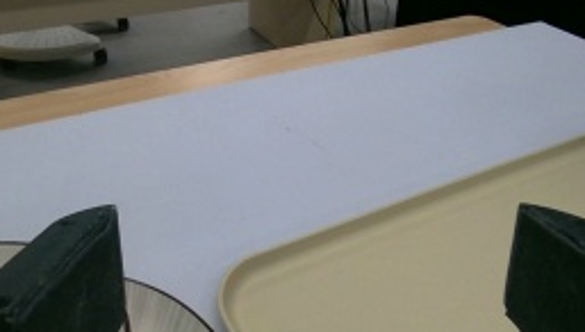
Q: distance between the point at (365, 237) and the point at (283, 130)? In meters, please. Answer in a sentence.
As the crow flies, the point at (365, 237) to the point at (283, 130) is 0.138 m.

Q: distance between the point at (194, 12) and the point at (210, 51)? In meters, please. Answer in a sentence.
As the crow flies, the point at (194, 12) to the point at (210, 51) is 0.437 m.

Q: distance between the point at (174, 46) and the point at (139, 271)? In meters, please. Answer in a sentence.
As the crow flies, the point at (174, 46) to the point at (139, 271) is 1.737 m.

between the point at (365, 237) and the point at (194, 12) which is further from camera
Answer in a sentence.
Of the point at (365, 237) and the point at (194, 12), the camera is farther from the point at (194, 12).

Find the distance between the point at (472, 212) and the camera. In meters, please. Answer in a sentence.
The distance between the camera and the point at (472, 212) comes out to 0.343 m.

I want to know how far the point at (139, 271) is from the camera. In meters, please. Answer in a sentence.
The distance between the camera and the point at (139, 271) comes out to 0.278 m.

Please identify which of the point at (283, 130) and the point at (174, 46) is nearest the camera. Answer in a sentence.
Of the point at (283, 130) and the point at (174, 46), the one in front from the camera's view is the point at (283, 130).

